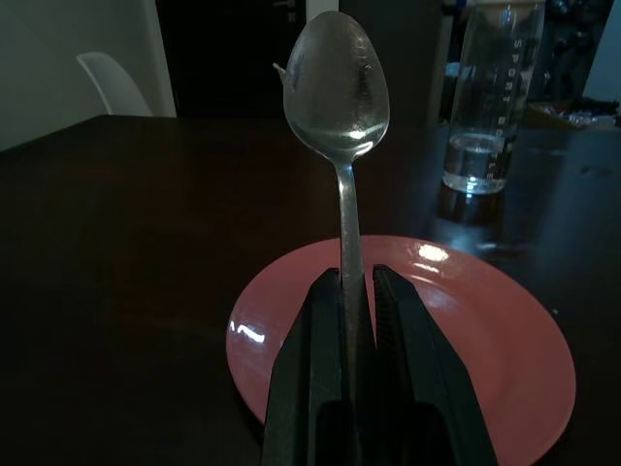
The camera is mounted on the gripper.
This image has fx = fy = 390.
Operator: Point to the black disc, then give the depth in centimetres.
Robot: not in this picture
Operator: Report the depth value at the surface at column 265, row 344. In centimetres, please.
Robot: roughly 23.8 centimetres
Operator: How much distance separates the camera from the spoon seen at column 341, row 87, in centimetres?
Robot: roughly 14.0 centimetres
